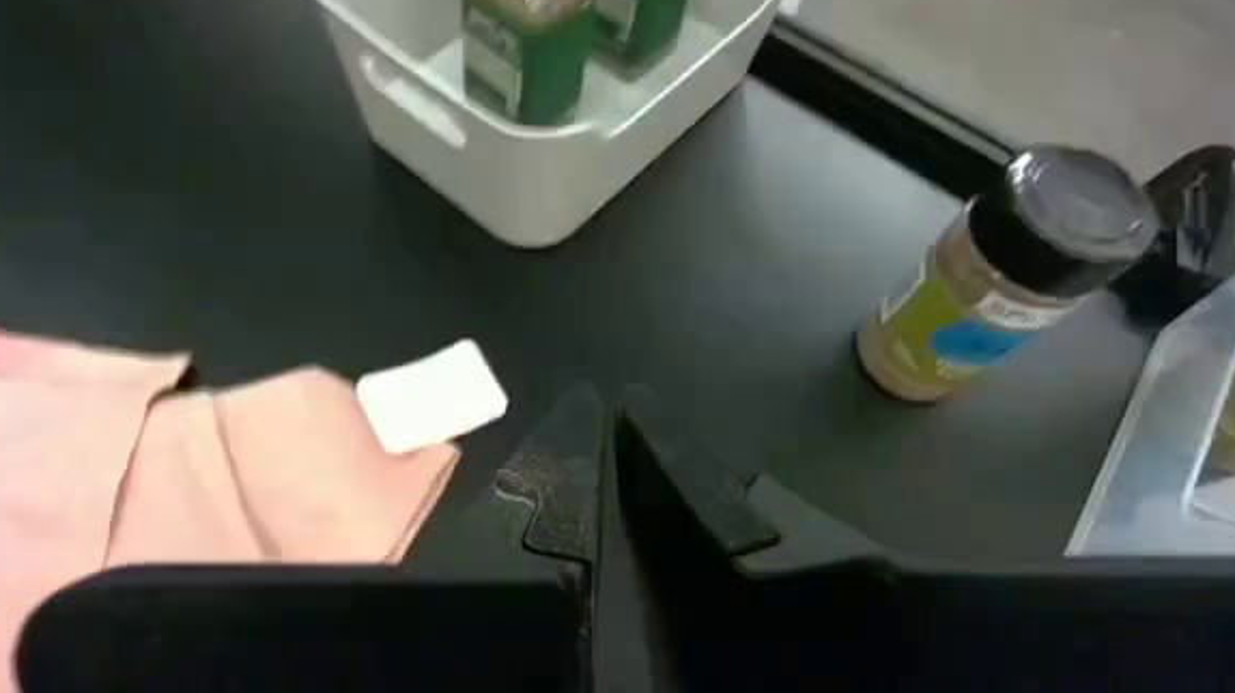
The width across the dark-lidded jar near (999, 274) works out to 0.044 metres.
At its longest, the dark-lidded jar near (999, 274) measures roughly 0.107 metres.
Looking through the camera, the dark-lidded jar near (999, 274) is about 0.211 metres away.
